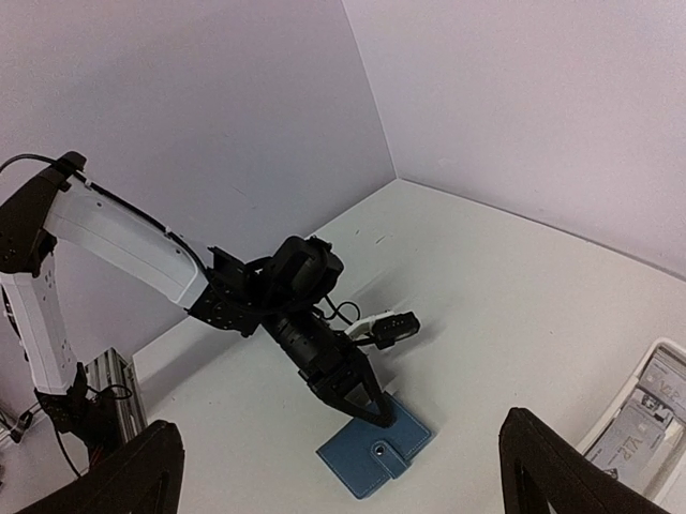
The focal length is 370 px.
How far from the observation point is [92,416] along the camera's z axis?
440 mm

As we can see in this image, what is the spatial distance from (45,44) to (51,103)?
0.101 meters

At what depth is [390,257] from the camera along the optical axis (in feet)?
2.074

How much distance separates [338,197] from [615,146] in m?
0.564

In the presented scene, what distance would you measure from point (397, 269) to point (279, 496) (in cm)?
38.9

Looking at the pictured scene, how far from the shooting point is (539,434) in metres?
0.074

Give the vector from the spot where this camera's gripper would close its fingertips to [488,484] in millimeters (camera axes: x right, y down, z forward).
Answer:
(152, 172, 202)

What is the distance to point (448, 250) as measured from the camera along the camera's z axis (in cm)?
59.7

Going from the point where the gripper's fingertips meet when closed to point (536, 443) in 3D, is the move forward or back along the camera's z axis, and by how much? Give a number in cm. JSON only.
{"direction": "back", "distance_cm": 2.2}

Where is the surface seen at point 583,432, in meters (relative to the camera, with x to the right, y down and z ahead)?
(0.257, 0.181, 0.292)

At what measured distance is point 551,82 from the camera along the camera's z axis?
1.400 feet

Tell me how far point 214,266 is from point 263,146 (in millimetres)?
369

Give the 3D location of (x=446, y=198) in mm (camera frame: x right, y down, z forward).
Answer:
(226, -120, 722)

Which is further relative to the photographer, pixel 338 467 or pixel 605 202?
pixel 605 202

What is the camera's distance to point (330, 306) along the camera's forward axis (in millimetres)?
583

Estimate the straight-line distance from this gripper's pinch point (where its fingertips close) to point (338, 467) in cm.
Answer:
31.0

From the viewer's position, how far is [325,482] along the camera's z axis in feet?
1.159

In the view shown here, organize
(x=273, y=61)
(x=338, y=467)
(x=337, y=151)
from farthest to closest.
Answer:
1. (x=337, y=151)
2. (x=273, y=61)
3. (x=338, y=467)

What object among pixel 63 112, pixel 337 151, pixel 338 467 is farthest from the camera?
pixel 337 151

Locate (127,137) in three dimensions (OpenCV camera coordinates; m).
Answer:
(-0.350, -0.202, 0.530)

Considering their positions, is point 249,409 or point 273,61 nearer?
point 249,409

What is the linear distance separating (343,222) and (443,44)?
1.334ft

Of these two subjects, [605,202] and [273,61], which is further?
[273,61]

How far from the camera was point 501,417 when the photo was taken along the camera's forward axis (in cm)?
34.7

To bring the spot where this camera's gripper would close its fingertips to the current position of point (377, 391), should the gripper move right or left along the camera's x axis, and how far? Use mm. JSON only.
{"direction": "right", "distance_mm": 45}

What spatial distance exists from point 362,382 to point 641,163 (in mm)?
469

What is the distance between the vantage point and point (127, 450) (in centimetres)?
7.1
